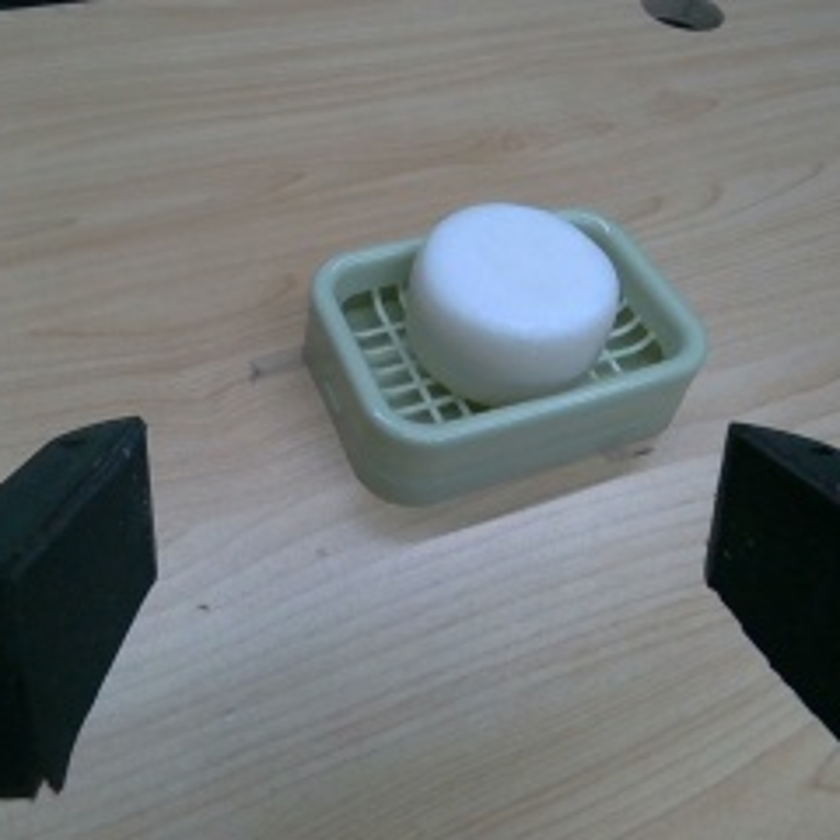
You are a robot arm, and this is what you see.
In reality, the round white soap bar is 63 millimetres wide.
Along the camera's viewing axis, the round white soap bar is 231 millimetres out.
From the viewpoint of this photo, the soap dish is 220 millimetres away.
